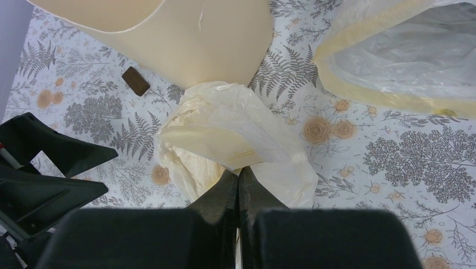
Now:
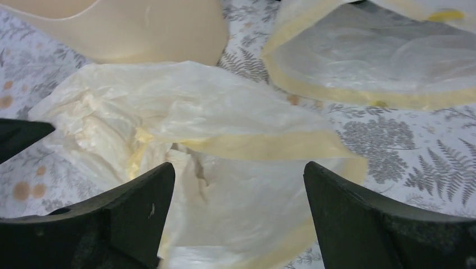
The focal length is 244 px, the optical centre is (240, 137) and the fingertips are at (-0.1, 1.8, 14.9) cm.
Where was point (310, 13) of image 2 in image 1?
[384, 16]
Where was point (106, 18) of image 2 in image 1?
[161, 29]
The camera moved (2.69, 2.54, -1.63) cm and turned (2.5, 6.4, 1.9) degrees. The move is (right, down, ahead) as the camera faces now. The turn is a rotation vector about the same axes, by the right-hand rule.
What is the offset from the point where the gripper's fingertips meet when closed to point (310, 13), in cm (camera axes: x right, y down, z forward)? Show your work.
Same point in image 1: (384, 16)
Lens distortion: small
Without the rotation = (384, 16) rotated by (-2.5, -6.4, -1.9) degrees = (343, 31)
Disparity in x = 343 − 310 = 33 px
Pixels from centre = 343 − 240 = 103 px
Depth = (focal length × move right − pixels from centre × move ahead) / disparity = (244 × 2.69 − 103 × (-1.63)) / 33 = (656.36 − (-167.89)) / 33 = 824.25 / 33 = 25.0 cm
Right of the camera ≈ 7.3 cm
Down from the camera ≈ -12.9 cm
From the fingertips = (right, down, depth) − fingertips = (7.3, -12.9, 25.0) − (-0.1, 1.8, 14.9) = (7.4, -14.7, 10.1) cm
Would closing now pinch that exact spot? no
